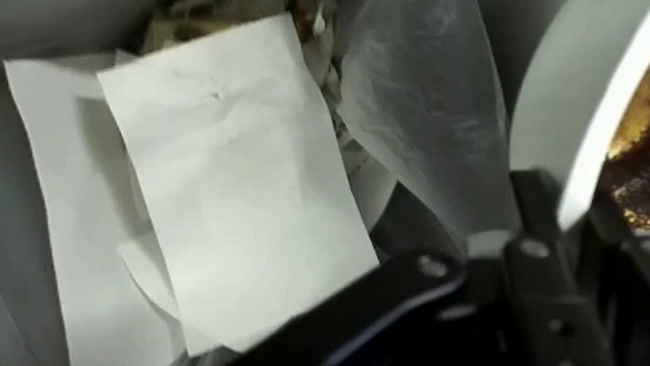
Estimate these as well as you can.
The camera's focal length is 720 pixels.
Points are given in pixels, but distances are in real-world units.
As the crow flies, the spot at pixel (157,72) to the spot at pixel (517,268) is 535 mm.
Depth-wise, of the spot at pixel (517,268) and the spot at pixel (566,37), the nearer is the spot at pixel (517,268).
The estimated distance from the spot at pixel (276,187) to the spot at pixel (368,318) is 570 mm.
The spot at pixel (158,44) lies at roughly 683 mm from the camera.
The distance between the lens and the spot at pixel (368,318) is 109 mm.
The spot at pixel (157,72) sits 617 mm from the camera.
